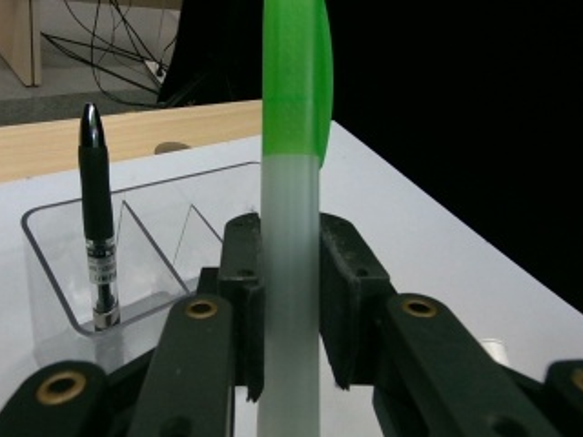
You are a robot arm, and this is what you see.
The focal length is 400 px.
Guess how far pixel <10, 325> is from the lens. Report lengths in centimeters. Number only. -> 20.4
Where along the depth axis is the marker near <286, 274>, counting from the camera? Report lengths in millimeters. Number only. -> 89
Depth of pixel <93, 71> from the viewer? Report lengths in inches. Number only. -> 68.5
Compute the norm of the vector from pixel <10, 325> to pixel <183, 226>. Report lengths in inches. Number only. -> 4.4
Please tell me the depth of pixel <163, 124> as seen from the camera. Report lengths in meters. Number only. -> 0.445
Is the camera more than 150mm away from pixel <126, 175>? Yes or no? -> yes
